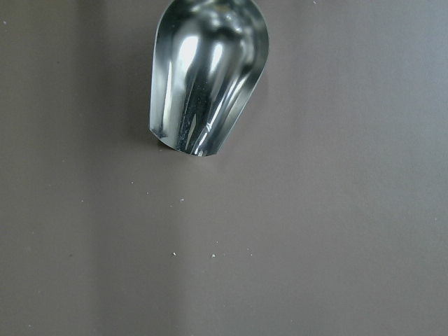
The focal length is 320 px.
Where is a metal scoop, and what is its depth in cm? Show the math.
Location: (209, 77)
Edges: (152, 74), (258, 80)
Span in pixels = sqrt((258 - 152)^2 + (80 - 74)^2) = 106 px
Physical span ≈ 9.3 cm
Distance from the camera = focal length * physical span / span in pixels = 320 * 9.3 / 106 = 28.1 cm
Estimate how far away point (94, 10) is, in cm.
31.3
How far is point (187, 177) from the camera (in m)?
0.32
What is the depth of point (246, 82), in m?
0.29
